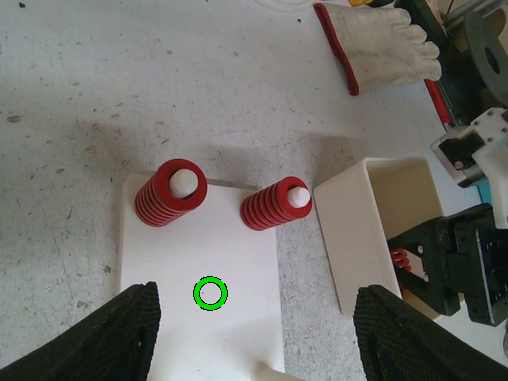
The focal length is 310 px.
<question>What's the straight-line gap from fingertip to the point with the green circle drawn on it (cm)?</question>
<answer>My estimate: 13.0 cm.</answer>
